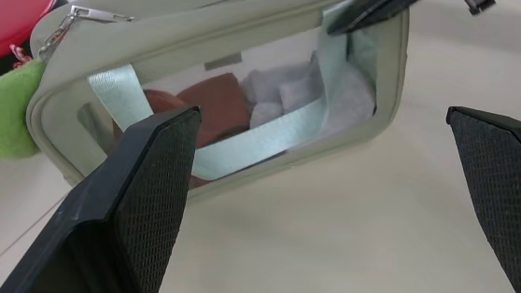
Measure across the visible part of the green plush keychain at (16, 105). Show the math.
True span ≈ 5.8 cm
Endpoints: (13, 159), (19, 67)
Span in pixels = sqrt((19 - 13)^2 + (159 - 67)^2) = 92 px
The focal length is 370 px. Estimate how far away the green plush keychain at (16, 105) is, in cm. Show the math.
Depth = focal length * true span / span in pixels = 370 * 5.8 / 92 = 23.3 cm
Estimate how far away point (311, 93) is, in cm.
28.9
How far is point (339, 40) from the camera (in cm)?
25.3
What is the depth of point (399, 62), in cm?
27.5
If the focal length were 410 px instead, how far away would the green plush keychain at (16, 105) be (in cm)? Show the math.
Depth = focal length * true span / span in pixels = 410 * 5.8 / 92 = 25.8 cm
